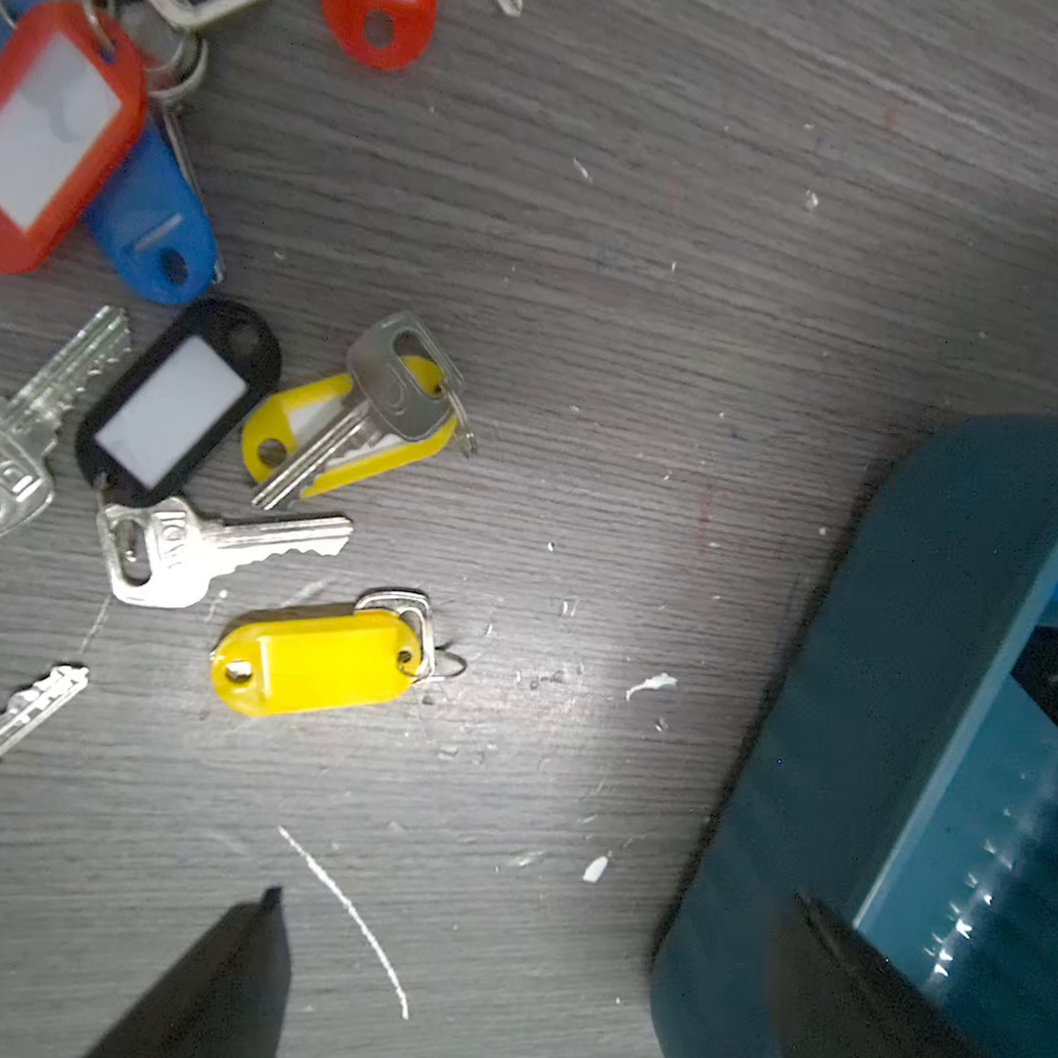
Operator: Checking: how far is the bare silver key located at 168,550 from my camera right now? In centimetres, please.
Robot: 15.0 cm.
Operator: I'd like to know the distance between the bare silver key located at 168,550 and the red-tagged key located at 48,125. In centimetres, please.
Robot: 7.6 cm.
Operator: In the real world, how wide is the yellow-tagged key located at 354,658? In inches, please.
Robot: 0.9 in.
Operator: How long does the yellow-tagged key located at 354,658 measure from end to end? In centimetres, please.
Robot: 5.3 cm.
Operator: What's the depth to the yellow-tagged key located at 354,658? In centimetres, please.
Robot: 16.5 cm.
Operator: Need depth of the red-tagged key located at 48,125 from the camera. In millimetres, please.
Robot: 116 mm.
